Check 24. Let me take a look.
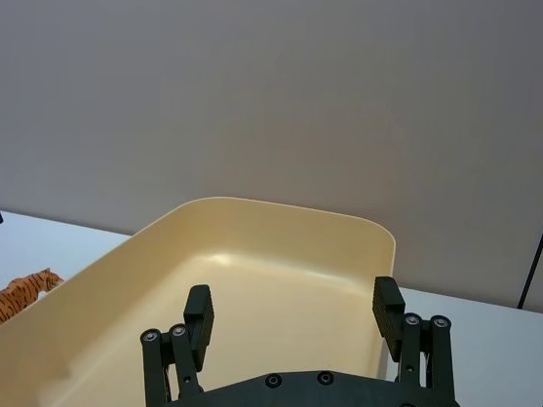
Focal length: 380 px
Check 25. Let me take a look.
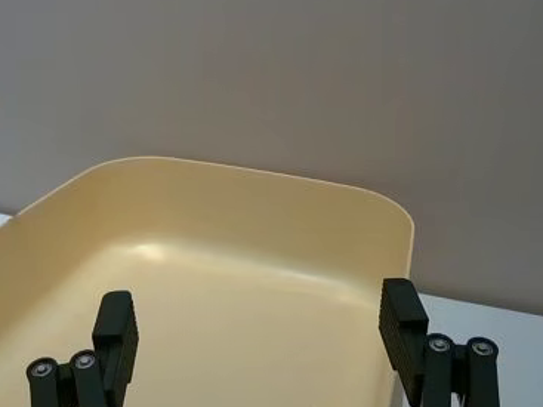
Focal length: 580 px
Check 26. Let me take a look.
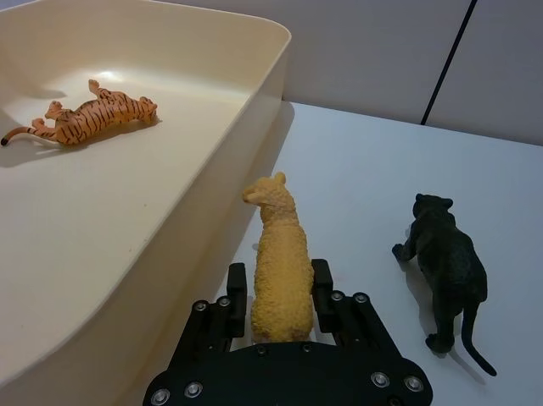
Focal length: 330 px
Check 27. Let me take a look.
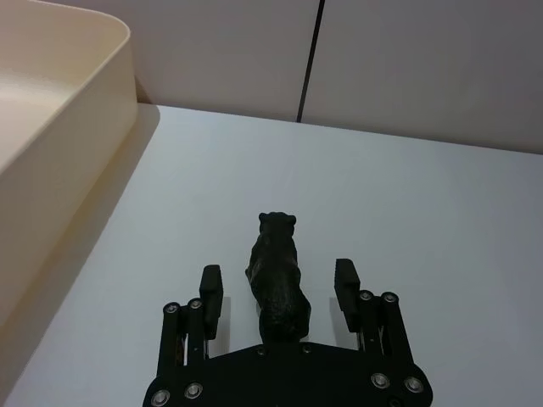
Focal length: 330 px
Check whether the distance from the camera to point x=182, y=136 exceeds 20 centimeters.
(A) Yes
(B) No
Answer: (A)
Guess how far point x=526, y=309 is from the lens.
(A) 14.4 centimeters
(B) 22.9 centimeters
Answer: (B)
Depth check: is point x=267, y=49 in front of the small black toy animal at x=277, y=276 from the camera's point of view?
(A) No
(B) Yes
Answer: (A)
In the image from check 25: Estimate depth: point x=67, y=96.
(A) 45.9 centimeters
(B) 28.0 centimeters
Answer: (A)
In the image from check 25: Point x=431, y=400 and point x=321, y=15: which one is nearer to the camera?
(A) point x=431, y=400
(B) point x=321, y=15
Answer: (A)
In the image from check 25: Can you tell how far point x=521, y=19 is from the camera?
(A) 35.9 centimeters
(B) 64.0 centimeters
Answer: (A)
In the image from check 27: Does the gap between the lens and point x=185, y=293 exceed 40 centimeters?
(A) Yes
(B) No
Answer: (B)
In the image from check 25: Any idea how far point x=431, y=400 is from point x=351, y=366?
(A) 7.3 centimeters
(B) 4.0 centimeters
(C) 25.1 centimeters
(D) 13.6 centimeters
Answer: (C)
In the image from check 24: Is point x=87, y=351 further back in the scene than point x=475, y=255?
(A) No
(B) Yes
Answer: (A)
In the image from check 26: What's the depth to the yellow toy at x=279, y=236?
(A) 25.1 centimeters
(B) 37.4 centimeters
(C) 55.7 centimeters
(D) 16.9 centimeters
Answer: (D)
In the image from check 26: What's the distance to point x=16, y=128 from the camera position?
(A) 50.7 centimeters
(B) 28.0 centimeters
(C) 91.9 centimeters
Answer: (B)
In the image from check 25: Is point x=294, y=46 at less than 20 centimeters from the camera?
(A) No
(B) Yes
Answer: (A)
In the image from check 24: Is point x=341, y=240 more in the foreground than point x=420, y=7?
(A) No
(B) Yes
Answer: (A)
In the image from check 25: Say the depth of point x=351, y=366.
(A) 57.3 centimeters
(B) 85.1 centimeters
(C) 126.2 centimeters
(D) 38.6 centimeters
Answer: (D)
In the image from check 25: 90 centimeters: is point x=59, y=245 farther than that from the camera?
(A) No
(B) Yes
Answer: (A)
